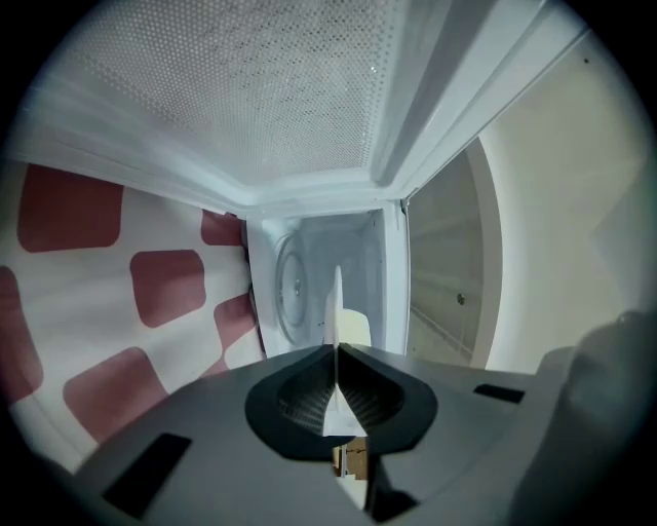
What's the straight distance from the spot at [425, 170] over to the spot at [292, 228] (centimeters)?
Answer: 27.3 cm
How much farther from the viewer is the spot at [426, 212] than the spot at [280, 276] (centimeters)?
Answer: 347.5 cm
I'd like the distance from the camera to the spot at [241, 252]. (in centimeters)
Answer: 23.1 cm
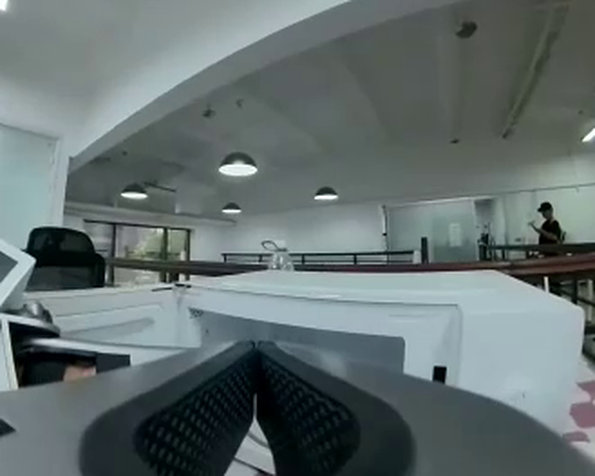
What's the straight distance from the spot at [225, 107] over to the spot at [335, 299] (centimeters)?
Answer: 407.3 cm
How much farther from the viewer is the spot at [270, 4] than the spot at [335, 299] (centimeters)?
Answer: 94.2 cm
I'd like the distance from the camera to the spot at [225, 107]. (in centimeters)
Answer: 365.6 cm
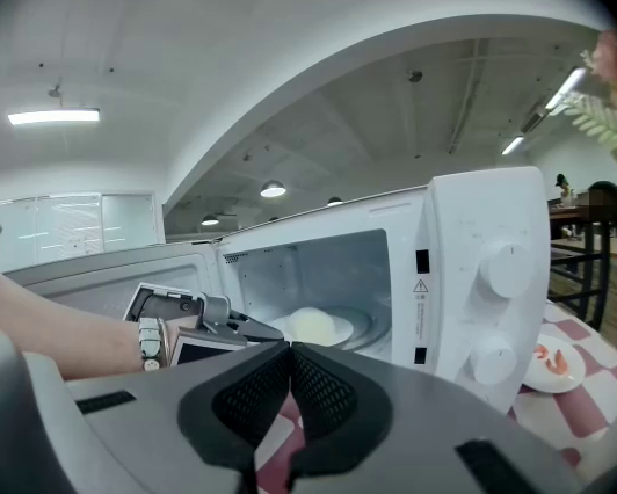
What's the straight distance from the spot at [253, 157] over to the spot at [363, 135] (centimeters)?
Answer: 256.6 cm
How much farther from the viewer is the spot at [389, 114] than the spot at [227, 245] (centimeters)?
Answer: 270.0 cm
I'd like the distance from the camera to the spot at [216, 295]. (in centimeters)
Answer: 28.8 cm
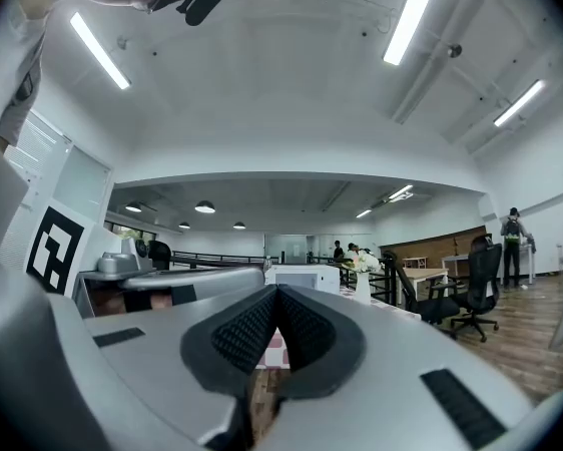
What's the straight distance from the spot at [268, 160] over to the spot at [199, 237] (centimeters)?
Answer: 500.1 cm
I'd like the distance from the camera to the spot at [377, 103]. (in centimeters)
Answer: 195.9 cm
